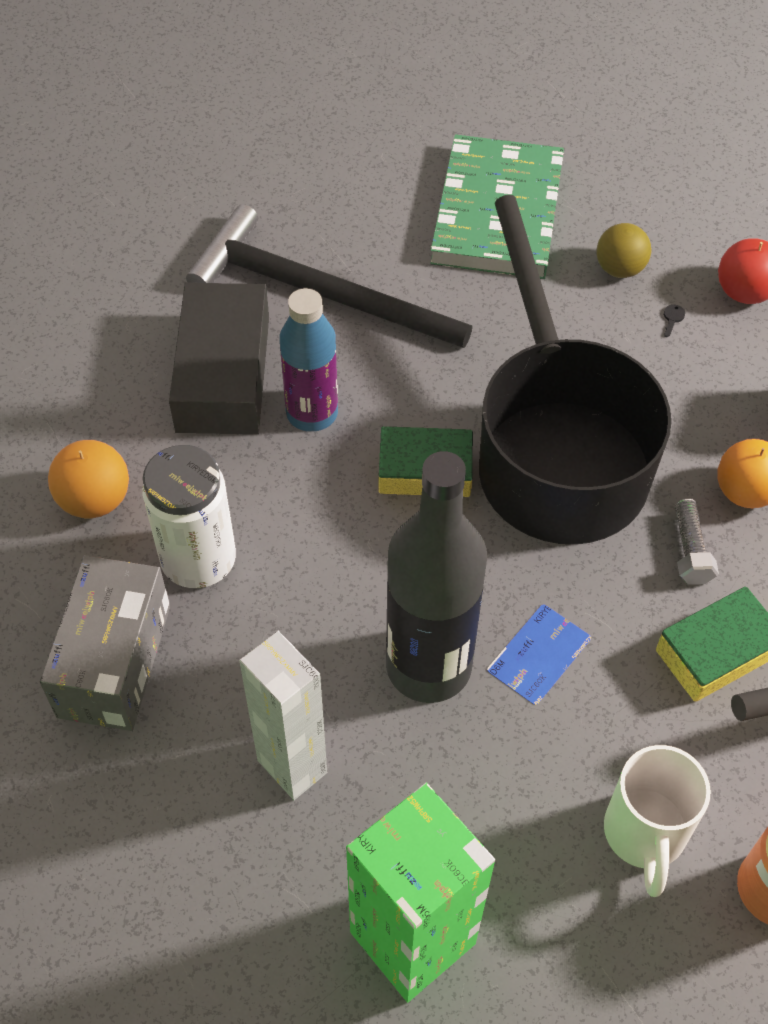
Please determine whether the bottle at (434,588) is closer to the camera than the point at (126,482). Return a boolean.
True
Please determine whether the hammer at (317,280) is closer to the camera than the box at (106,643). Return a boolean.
False
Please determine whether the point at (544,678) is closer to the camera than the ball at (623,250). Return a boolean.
True
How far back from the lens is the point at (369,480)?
About 1.3 metres.
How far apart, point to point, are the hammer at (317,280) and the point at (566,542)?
About 0.4 metres.
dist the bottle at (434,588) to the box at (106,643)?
About 0.3 metres.
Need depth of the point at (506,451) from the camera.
About 1.3 metres.
